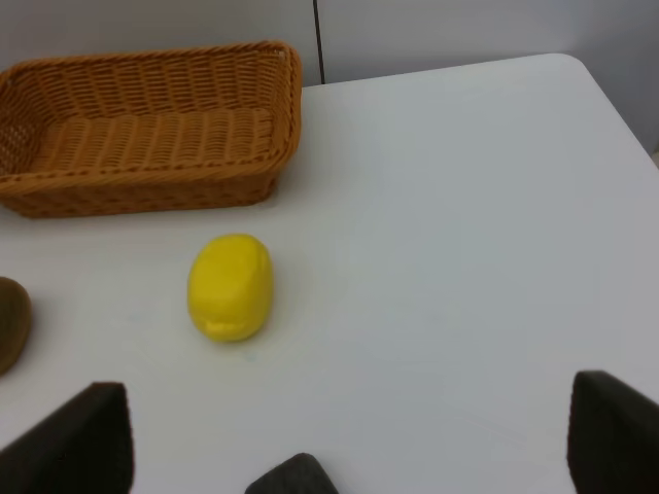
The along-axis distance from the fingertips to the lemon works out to 0.279 m.
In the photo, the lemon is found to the left of the gripper.
